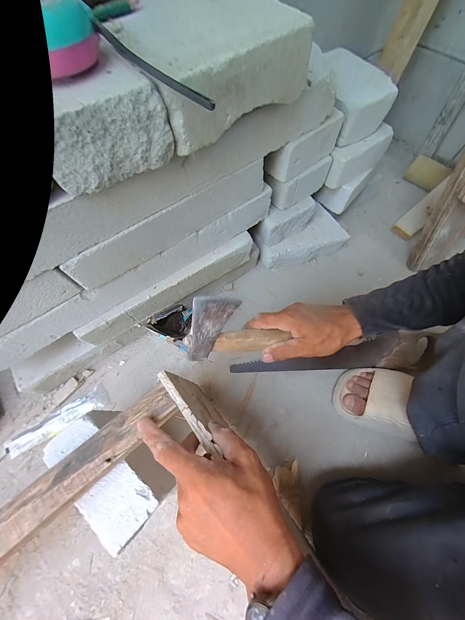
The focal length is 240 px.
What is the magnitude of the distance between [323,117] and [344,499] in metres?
0.617

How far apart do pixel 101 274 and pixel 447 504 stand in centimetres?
55.8

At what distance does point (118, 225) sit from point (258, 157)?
24.4cm

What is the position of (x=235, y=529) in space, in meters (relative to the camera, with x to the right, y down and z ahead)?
(0.002, 0.183, 0.201)

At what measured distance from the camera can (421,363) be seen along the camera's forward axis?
1.718 feet

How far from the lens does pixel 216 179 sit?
0.377 metres

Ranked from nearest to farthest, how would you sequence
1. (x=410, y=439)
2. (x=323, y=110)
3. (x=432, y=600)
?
(x=432, y=600)
(x=323, y=110)
(x=410, y=439)

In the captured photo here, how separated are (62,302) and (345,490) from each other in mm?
540

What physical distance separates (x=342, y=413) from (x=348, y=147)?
0.546 metres

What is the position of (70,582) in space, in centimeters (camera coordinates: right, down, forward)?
(-28.1, 47.3, 41.8)

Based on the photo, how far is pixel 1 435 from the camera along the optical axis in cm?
51.4

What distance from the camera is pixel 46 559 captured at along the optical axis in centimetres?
43.1

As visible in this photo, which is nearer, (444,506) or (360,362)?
(444,506)

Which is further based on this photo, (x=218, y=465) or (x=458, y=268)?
(x=458, y=268)

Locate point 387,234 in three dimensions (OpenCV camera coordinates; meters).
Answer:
(0.436, -0.212, 0.678)

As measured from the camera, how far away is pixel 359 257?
2.182ft

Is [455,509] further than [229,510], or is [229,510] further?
[455,509]

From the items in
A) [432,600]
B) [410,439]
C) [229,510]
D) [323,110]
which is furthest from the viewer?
[410,439]

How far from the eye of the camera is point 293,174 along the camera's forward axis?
468 millimetres

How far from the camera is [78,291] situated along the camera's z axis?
38.6 centimetres

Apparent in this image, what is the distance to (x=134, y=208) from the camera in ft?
1.086

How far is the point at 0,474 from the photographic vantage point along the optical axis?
484 mm

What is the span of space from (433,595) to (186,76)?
60.1cm
